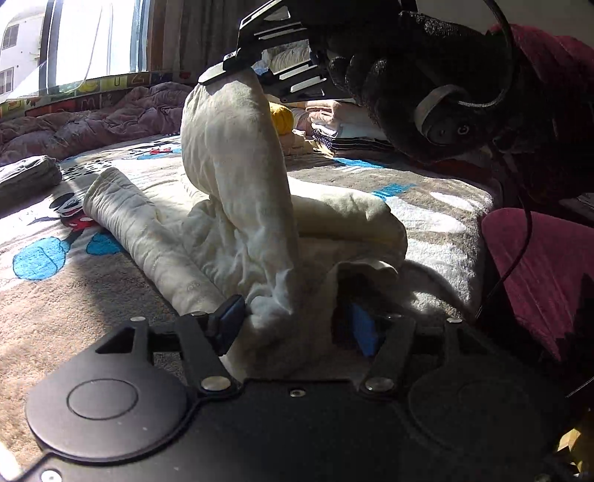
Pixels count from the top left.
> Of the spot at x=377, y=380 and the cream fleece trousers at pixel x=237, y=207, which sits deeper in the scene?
The cream fleece trousers at pixel x=237, y=207
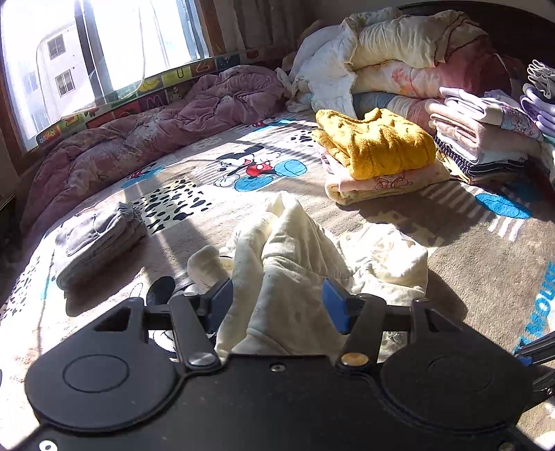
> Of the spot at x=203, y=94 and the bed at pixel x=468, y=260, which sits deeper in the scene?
The spot at x=203, y=94
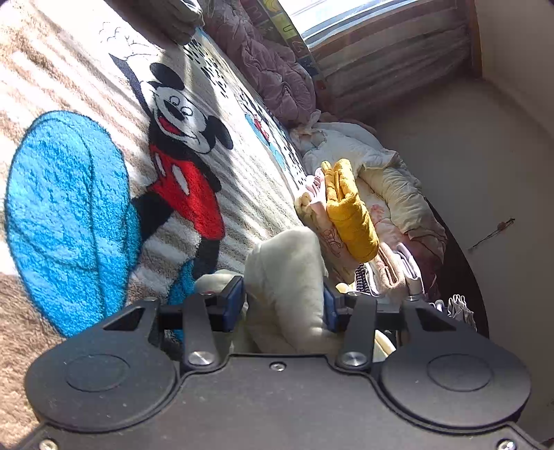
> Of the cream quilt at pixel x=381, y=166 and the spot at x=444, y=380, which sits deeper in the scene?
The cream quilt at pixel x=381, y=166
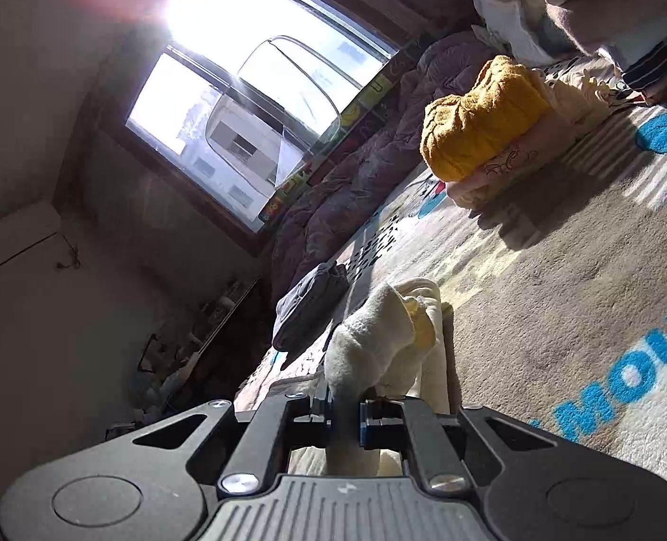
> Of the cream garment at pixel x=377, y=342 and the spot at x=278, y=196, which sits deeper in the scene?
The spot at x=278, y=196
